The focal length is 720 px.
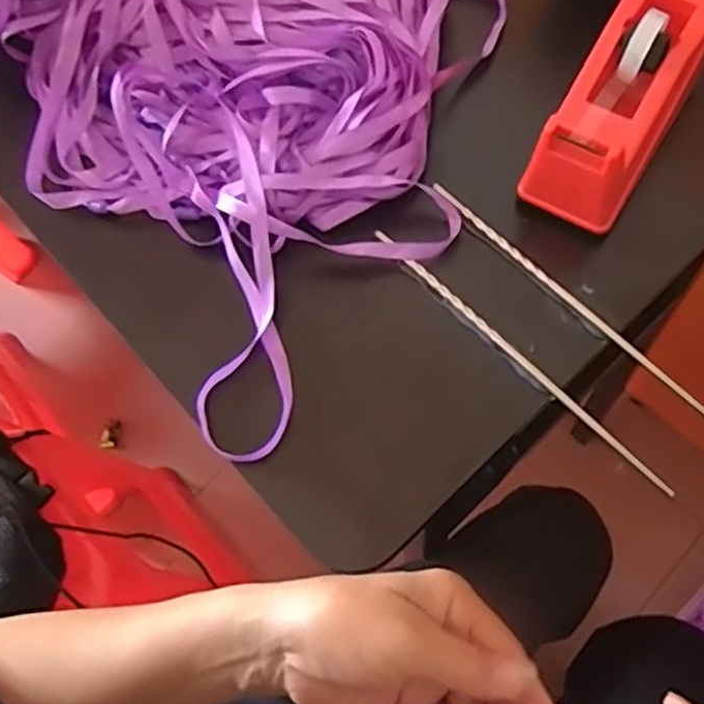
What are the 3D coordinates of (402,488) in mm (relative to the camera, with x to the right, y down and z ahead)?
(28, 70, 373)

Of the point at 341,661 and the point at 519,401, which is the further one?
the point at 519,401

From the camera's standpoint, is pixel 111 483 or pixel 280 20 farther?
pixel 111 483

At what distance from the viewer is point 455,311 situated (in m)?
0.413

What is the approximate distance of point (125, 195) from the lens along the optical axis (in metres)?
0.470

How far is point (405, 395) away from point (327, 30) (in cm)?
23.4

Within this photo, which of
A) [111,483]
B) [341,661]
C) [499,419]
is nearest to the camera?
[341,661]

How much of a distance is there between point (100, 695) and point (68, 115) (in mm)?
353

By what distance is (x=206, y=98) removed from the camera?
1.489 feet

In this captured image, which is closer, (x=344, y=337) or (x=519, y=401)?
(x=519, y=401)

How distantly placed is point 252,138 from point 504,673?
0.321m

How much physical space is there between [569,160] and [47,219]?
0.352 meters

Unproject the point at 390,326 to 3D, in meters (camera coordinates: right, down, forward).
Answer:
(0.024, -0.016, 0.420)

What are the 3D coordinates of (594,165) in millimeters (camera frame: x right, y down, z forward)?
(133, -102, 380)

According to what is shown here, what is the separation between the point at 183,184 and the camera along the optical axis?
454 millimetres

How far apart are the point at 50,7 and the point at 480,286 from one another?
34.4 centimetres

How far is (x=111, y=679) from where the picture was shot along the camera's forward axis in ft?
1.178

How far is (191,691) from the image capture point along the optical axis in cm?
35.5

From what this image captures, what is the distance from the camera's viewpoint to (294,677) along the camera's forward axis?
1.112ft

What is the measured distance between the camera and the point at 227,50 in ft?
1.518

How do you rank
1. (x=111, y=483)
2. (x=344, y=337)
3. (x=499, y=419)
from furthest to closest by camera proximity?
(x=111, y=483) > (x=344, y=337) > (x=499, y=419)

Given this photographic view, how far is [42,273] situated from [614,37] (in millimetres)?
1329

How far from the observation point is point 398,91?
43.6 cm
